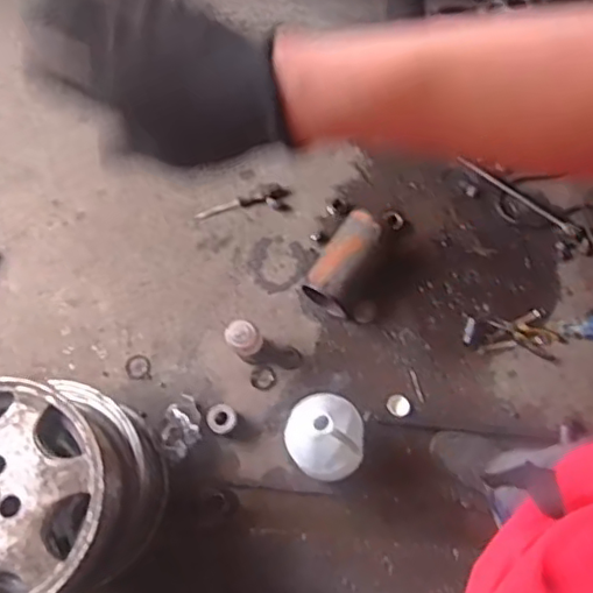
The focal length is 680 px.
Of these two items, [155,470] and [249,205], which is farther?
[249,205]

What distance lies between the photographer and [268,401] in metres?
1.429

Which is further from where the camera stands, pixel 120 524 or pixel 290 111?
pixel 120 524

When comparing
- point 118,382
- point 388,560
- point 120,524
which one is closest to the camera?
point 120,524

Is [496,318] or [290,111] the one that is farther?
[496,318]

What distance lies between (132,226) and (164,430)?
483 mm

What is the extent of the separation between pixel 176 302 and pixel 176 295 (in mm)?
16

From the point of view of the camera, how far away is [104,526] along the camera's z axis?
116.2 cm

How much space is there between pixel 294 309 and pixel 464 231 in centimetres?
42.0

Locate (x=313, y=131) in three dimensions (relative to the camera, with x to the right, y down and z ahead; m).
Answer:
(0.009, -0.086, 0.354)

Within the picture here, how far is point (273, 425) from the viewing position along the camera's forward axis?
142.0 centimetres

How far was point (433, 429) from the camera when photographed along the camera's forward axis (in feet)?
4.533

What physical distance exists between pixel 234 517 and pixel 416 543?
361 mm

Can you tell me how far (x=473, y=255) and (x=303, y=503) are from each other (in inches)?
25.28

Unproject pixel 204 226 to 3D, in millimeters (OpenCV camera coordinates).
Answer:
(-209, -160, 1572)

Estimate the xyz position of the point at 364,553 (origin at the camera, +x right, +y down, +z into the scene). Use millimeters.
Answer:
(134, 506, 1342)

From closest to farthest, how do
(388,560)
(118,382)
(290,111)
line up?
(290,111), (388,560), (118,382)

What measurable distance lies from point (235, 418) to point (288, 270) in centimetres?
34.3

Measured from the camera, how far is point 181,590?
133.0 cm

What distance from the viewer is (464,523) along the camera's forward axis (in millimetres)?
1315

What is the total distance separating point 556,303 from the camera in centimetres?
142.7

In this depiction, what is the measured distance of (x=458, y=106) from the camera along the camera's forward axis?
327 millimetres

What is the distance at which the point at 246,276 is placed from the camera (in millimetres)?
1513
